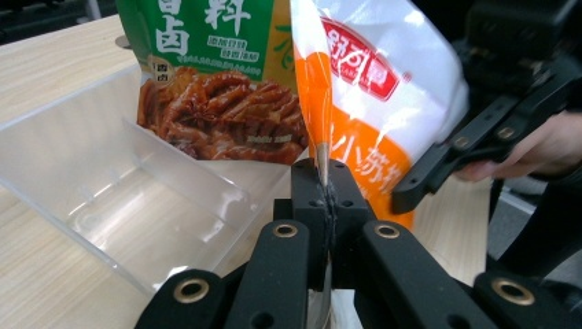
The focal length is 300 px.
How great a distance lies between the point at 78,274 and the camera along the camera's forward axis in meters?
0.210

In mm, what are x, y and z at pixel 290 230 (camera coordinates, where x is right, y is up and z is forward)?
(0, -17, 73)

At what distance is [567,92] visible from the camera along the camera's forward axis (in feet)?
0.530

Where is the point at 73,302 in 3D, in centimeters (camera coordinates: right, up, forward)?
(-14.6, -9.3, 19.8)

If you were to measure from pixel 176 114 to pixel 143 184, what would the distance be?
7.5 centimetres

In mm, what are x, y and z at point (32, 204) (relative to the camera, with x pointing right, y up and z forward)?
(-135, -22, 154)

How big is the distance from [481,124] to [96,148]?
10.49 inches

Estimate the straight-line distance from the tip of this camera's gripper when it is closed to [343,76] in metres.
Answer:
0.048

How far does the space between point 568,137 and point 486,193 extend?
0.172 metres

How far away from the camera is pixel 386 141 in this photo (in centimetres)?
14.2

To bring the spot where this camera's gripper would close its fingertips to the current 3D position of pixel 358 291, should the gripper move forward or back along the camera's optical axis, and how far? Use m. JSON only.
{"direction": "back", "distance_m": 0.035}

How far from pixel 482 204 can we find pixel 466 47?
0.737 feet

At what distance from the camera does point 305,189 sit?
9.0cm

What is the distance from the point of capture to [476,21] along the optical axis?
0.161 meters

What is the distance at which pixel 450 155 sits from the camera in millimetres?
159

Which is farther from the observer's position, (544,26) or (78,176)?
(78,176)

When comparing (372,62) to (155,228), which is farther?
(155,228)

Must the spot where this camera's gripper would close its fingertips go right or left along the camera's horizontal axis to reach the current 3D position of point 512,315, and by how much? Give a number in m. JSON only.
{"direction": "right", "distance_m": 0.027}

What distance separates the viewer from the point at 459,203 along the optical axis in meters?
0.331

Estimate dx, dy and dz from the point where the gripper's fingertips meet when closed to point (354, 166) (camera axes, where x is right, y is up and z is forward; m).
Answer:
(0.018, 0.005, 0.019)

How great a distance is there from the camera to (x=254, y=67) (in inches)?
8.77

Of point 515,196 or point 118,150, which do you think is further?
point 515,196

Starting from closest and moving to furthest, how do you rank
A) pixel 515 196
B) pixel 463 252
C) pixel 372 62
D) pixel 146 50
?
pixel 372 62 → pixel 146 50 → pixel 463 252 → pixel 515 196

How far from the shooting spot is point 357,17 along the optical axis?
127 millimetres

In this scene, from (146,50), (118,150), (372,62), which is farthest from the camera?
(118,150)

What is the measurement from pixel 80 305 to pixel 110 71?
0.286 m
